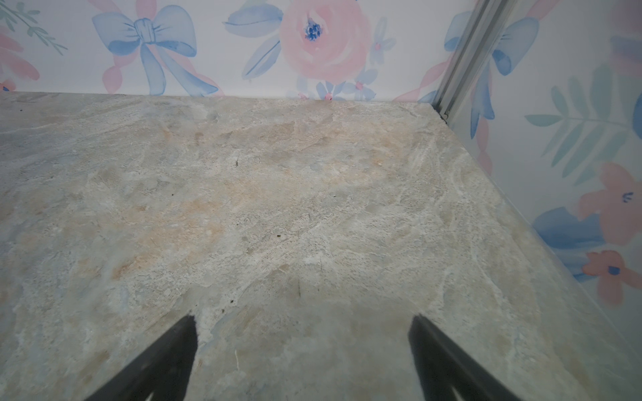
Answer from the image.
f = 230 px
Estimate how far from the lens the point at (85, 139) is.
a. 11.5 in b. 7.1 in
a
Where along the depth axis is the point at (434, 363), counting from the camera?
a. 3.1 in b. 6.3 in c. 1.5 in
a
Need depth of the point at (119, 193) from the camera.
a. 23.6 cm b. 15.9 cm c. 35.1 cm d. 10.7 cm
a
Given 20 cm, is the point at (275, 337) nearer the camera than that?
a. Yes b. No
a
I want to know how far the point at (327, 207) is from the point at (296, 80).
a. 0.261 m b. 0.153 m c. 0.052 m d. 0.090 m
a
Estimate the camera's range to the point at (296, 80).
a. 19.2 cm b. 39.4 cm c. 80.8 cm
b
